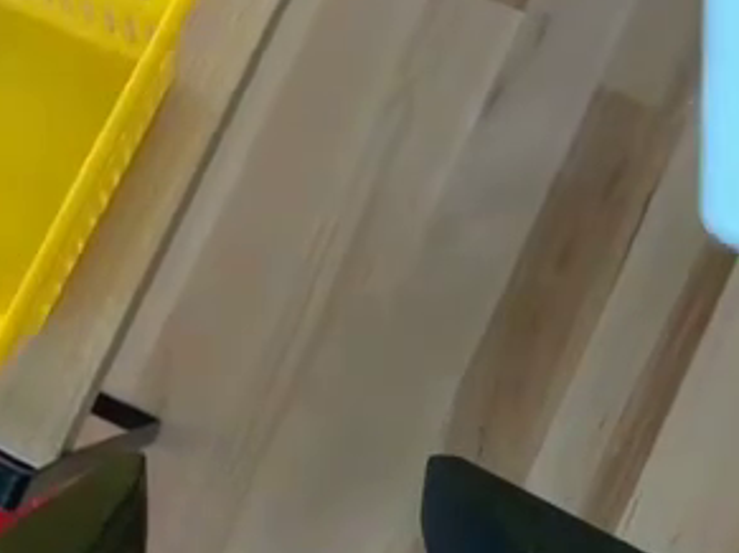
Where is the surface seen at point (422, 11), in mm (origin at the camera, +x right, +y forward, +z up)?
(23, 418, 127)

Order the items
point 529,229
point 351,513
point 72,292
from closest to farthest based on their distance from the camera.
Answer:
point 72,292
point 351,513
point 529,229

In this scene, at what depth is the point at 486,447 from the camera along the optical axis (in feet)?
1.252

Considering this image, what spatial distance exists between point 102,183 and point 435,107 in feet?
0.772

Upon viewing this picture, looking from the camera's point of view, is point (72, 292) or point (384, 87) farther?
point (384, 87)

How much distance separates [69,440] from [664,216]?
293mm

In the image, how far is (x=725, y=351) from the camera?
1.308ft

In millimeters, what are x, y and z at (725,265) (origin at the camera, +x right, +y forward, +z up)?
(158, 406, 4)

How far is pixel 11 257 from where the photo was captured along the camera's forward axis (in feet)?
0.753

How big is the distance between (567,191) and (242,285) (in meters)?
0.157

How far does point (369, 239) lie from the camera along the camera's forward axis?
395 millimetres

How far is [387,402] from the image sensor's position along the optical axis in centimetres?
38.2

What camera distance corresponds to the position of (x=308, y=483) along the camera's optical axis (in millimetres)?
371

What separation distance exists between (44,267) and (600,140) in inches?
11.86

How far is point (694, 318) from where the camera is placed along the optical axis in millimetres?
401

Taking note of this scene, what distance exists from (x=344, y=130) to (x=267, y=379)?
0.407ft

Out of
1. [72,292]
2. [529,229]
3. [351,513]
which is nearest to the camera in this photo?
[72,292]

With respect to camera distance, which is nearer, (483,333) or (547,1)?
(483,333)

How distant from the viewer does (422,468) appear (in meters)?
0.377

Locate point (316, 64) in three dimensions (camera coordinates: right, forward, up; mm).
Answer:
(-27, 409, 102)

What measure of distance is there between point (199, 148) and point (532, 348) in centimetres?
20.6

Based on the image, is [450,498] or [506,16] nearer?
[450,498]

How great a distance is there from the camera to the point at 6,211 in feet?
0.762
